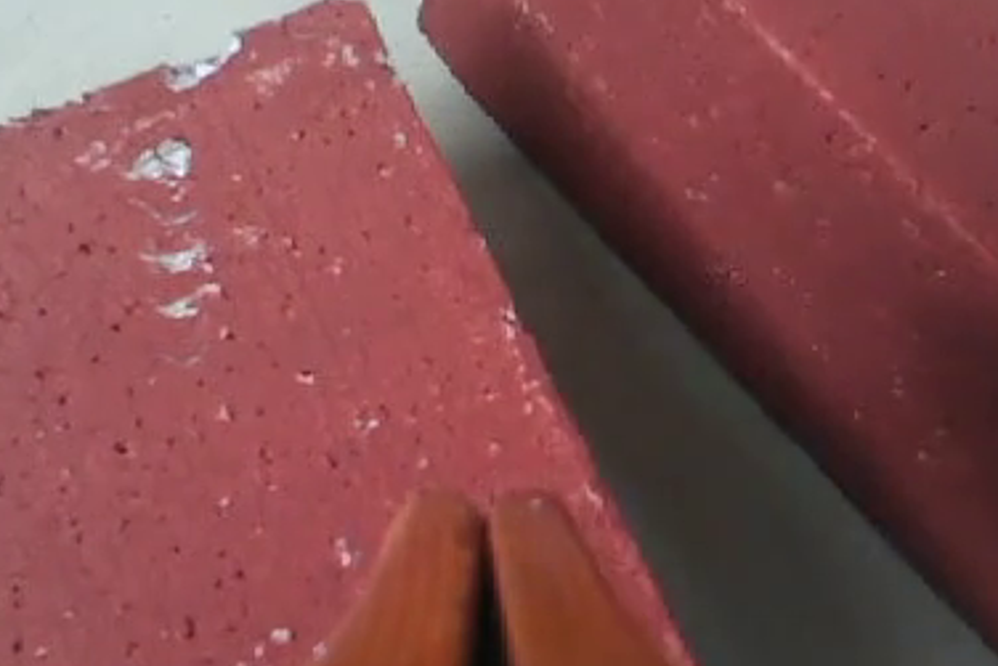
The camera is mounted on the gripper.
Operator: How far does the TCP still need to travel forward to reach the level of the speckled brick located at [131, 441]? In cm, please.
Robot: Looks like 8.4 cm.
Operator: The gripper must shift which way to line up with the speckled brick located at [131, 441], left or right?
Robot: Confirmed: left.
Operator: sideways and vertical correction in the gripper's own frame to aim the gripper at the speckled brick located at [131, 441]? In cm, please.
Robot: It's 5.6 cm to the left and 3.1 cm down.
